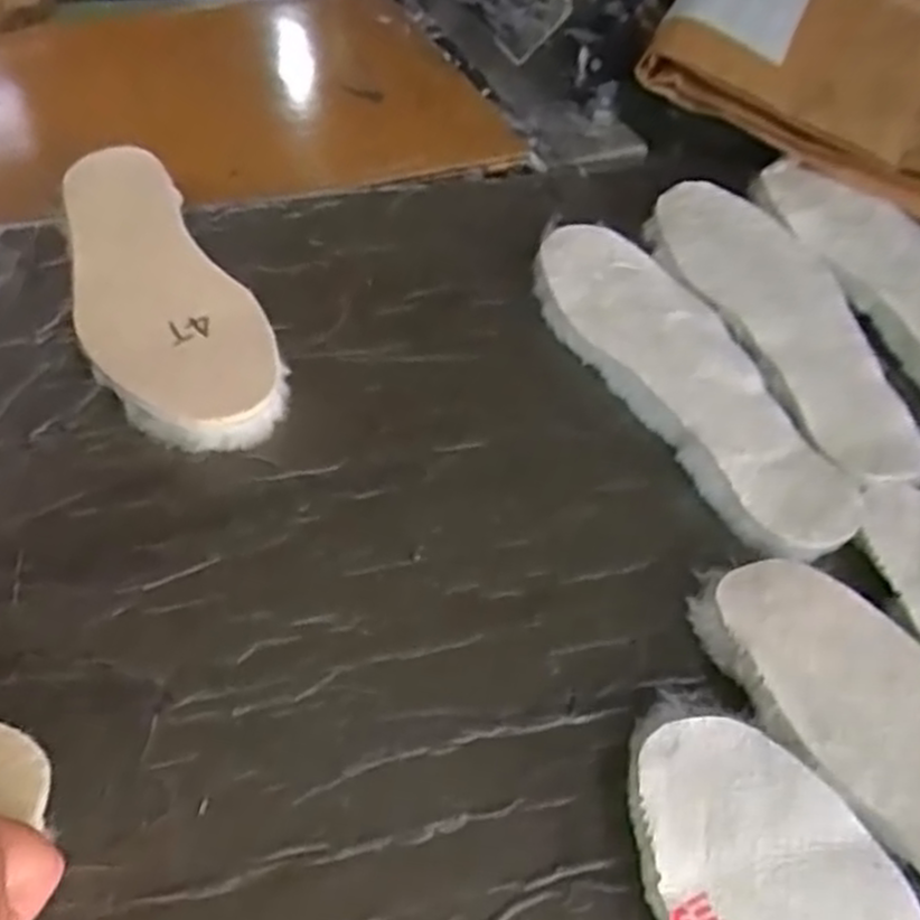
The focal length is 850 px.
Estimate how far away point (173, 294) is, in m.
0.472
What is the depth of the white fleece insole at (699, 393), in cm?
48.4
